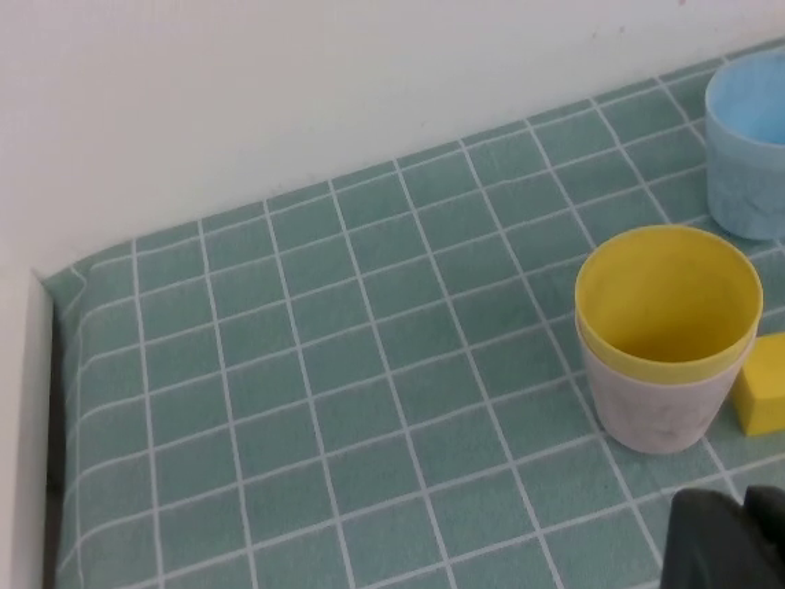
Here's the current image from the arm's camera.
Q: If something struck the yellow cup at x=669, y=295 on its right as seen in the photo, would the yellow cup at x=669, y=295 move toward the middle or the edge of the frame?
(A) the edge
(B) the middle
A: B
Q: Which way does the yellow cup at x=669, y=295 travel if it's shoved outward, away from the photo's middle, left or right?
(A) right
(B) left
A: A
